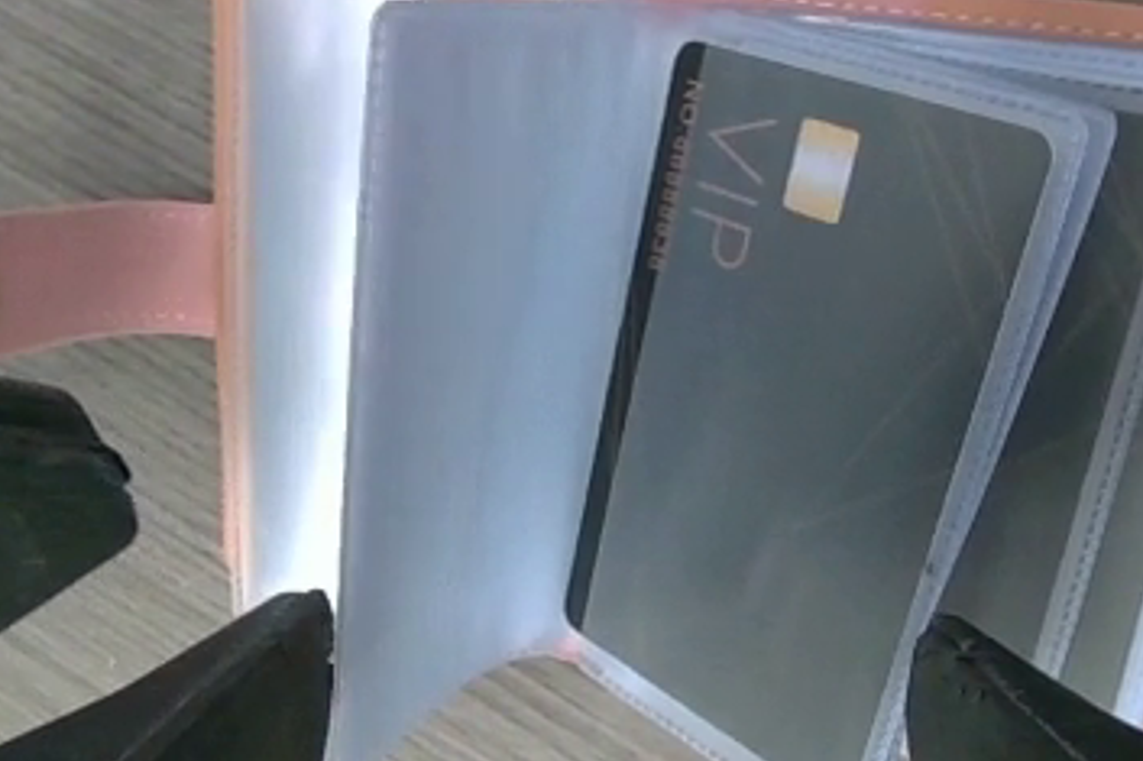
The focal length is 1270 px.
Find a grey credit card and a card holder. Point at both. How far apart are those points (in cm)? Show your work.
Grey credit card: at (837, 221), depth ≈ 15.3 cm
Card holder: at (519, 176), depth ≈ 14.8 cm
Difference across the image ≈ 3.8 cm
Depth difference = 15.3 - 14.8 = 0.5 cm
Straight-line distance = sqrt(difference across the image^2 + depth difference^2) = sqrt(3.8^2 + 0.5^2) = 3.8 cm
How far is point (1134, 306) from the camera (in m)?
0.152
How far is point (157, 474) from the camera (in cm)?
21.9
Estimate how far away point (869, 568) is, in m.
0.158
